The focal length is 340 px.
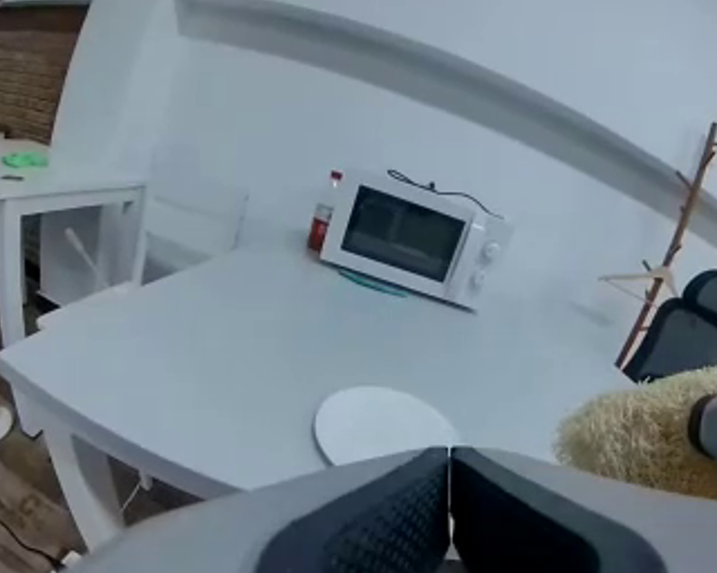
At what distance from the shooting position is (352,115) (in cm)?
119.5

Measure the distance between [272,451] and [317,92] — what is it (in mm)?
1260

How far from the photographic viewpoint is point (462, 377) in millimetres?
485

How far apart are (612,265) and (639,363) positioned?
0.491 meters

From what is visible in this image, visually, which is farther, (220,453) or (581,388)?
(581,388)

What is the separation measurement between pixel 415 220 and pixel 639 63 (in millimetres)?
1105

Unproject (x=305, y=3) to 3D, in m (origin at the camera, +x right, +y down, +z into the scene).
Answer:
(-0.230, -0.960, 0.986)

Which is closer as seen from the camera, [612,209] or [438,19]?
[438,19]

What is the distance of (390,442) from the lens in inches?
12.19

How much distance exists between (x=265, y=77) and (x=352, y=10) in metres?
0.423

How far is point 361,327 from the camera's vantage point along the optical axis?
570 millimetres

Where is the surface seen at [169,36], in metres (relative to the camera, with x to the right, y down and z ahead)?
(-0.813, -0.978, 1.157)

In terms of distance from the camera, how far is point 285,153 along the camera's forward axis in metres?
1.266

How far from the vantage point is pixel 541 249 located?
3.932ft

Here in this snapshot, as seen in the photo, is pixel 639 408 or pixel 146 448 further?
pixel 146 448

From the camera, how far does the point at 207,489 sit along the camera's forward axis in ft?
0.808

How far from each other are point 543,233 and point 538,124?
1.426 ft

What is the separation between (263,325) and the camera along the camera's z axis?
48.7 cm

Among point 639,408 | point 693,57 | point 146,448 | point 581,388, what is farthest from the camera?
point 693,57

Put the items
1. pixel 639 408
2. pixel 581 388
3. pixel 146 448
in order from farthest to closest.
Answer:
pixel 581 388, pixel 146 448, pixel 639 408

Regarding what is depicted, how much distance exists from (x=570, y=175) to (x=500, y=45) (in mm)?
559

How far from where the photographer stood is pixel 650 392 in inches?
4.03

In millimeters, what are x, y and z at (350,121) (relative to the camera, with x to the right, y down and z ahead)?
(-47, -609, 1202)
